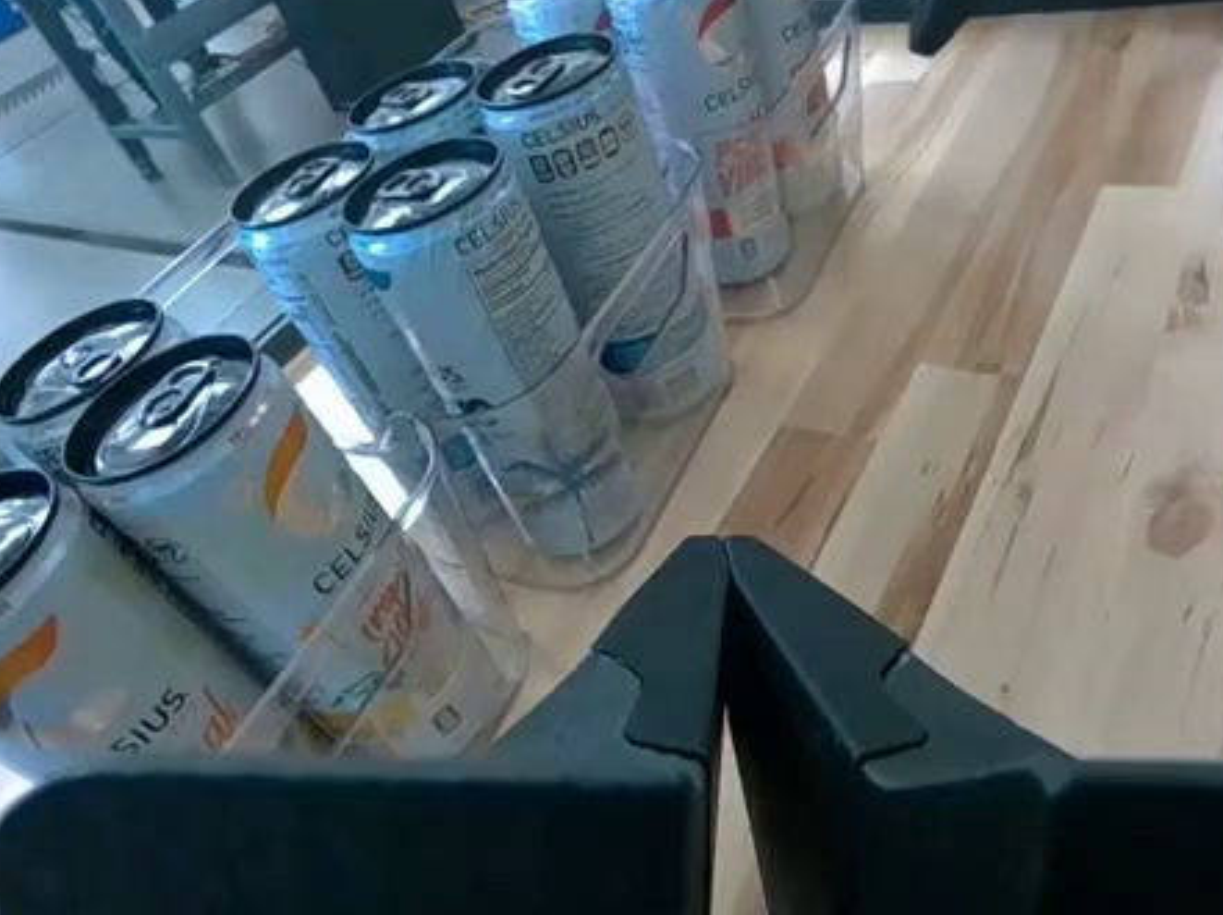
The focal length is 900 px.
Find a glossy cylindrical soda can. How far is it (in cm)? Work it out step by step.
Location: (209, 467)
Opposite edges: (219, 625), (375, 500)
Apparent size = sqrt((375 - 219)^2 + (625 - 500)^2) = 200 px
Real size ≈ 5.3 cm
Depth = focal length * real size / apparent size = 900 * 5.3 / 200 = 23.9 cm
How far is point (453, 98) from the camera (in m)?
0.333
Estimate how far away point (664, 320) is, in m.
0.361
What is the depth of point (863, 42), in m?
0.631
